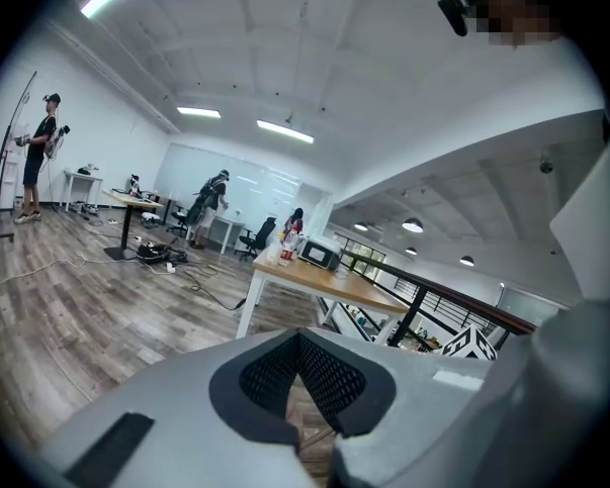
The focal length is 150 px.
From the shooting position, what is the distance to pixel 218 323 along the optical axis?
1.12 meters

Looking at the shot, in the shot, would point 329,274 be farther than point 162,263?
No

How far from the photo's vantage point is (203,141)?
3.55 metres

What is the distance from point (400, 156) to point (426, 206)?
12.240 feet

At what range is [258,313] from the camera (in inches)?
60.61

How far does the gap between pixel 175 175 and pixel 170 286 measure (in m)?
4.12

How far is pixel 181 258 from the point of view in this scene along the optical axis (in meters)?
1.88

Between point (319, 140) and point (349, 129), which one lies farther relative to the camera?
point (319, 140)

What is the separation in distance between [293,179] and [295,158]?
2.033 feet

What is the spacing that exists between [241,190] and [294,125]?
2237mm

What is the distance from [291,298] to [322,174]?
342.3cm

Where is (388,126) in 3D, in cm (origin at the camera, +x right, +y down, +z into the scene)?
(158.1, -221.3, 229.4)

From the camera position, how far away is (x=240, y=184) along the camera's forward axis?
383.1 centimetres

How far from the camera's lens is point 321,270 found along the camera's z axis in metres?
1.15

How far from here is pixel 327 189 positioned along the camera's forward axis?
4.15 m

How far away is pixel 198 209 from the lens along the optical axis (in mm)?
2578

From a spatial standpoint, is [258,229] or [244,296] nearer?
[244,296]

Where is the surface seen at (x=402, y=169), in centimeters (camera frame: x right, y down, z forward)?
(123.8, -96.2, 167.7)

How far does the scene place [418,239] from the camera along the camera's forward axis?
6239 millimetres

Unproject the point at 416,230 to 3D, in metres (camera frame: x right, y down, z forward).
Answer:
(2.778, -0.349, 3.367)

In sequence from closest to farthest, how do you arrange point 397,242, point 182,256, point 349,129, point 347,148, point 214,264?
point 182,256
point 214,264
point 349,129
point 347,148
point 397,242

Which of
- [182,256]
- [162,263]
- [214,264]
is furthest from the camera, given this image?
[214,264]

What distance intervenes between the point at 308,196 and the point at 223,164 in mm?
2636
